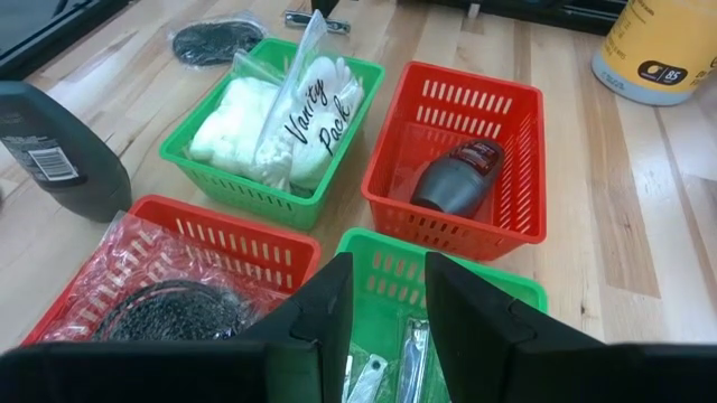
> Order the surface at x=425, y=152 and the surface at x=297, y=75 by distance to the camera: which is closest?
The surface at x=297, y=75
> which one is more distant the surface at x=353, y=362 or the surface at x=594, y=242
The surface at x=594, y=242
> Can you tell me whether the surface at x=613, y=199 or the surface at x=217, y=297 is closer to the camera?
The surface at x=217, y=297
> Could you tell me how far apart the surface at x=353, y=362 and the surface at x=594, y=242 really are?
8.2 in
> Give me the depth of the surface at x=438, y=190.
9.6 in
